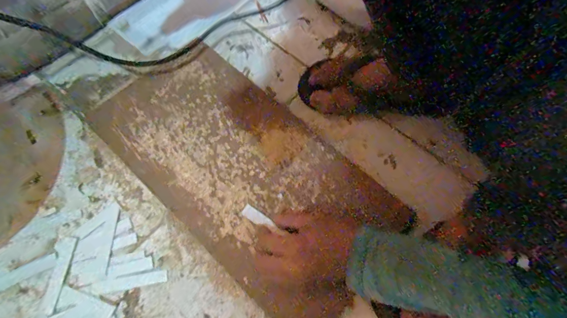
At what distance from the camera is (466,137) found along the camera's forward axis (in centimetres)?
35.4

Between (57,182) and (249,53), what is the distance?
0.330 m

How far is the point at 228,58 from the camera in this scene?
0.490m

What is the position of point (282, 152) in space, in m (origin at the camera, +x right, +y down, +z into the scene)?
(-0.002, -0.009, 0.406)

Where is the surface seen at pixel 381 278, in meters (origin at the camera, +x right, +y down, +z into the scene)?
(0.108, 0.132, 0.333)

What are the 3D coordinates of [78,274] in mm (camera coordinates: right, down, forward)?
(-236, 133, 349)

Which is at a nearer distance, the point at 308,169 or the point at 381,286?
the point at 381,286

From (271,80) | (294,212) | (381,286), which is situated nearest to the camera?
(381,286)

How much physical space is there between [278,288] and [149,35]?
0.437 meters

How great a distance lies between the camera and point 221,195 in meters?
0.381

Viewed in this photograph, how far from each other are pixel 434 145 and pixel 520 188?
0.096m

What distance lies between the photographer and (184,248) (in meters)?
0.371

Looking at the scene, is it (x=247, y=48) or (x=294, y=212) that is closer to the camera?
(x=294, y=212)

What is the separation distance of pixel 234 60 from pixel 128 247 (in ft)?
1.033

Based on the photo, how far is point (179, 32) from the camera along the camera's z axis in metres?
0.502

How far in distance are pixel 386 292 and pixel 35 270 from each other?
1.309 feet

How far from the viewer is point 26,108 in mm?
435

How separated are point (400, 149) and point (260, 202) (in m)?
0.190

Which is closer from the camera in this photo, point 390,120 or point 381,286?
point 381,286

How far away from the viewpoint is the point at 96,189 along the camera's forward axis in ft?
1.298

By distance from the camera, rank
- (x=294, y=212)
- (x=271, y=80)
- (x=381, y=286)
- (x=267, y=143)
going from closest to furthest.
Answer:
(x=381, y=286), (x=294, y=212), (x=267, y=143), (x=271, y=80)

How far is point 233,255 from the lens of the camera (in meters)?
0.361

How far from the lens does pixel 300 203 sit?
37.8cm
